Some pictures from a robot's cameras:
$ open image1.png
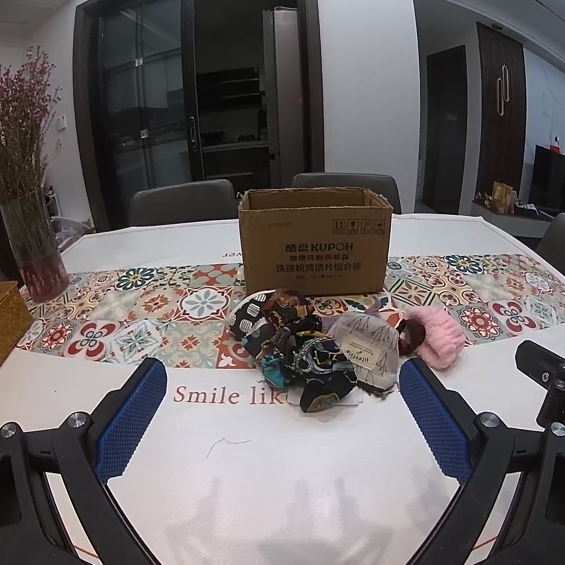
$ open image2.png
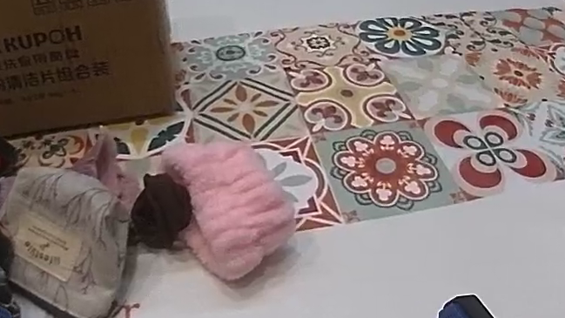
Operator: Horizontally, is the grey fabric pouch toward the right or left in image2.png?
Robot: left
